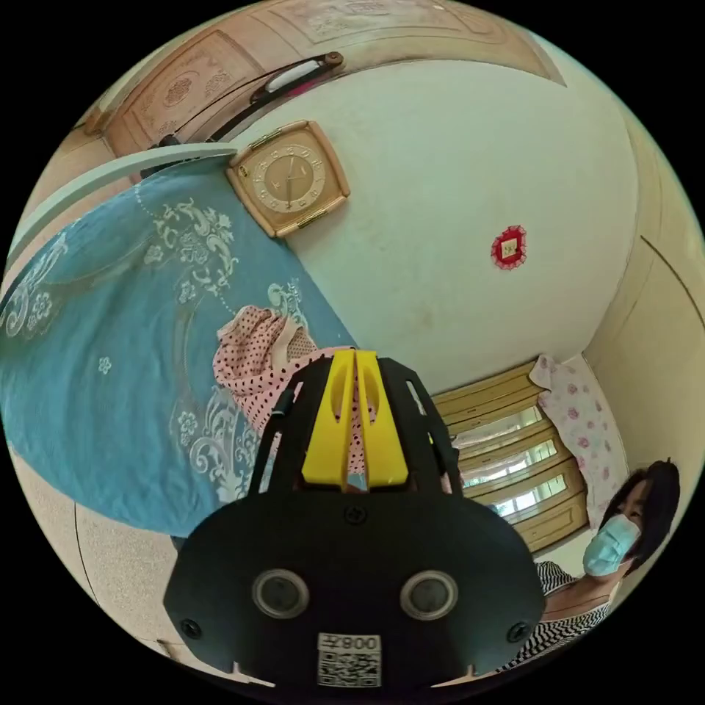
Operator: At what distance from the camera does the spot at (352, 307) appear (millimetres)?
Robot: About 1045 millimetres.
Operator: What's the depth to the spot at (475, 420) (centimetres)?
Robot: The depth is 162.1 centimetres.
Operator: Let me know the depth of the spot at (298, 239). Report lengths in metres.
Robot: Roughly 0.742 metres from the viewpoint.
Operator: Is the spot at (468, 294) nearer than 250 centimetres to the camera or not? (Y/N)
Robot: Y
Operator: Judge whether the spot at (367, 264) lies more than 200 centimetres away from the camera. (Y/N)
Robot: N
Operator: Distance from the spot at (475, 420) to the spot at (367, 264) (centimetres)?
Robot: Estimated: 160.8 centimetres.
